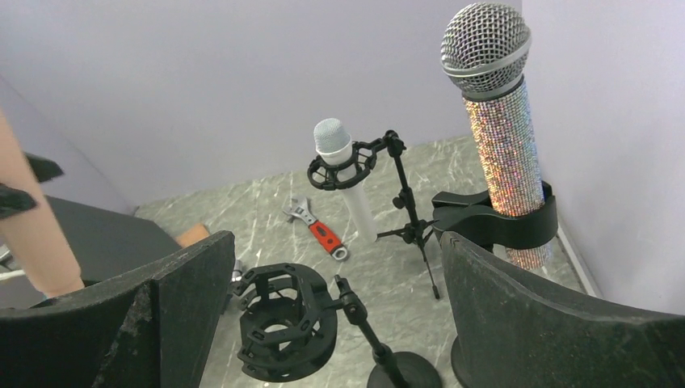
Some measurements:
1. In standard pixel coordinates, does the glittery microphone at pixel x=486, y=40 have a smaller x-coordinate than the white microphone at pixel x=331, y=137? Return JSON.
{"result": "no"}
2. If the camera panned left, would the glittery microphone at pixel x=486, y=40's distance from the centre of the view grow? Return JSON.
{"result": "yes"}
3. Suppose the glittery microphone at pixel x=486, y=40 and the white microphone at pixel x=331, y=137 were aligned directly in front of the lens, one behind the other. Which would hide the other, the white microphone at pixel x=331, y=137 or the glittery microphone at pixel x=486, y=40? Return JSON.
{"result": "the glittery microphone"}
